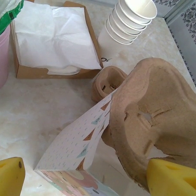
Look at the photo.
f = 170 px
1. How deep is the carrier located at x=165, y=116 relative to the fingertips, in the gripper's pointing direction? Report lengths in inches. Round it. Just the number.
3
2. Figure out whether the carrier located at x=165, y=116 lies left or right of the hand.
right
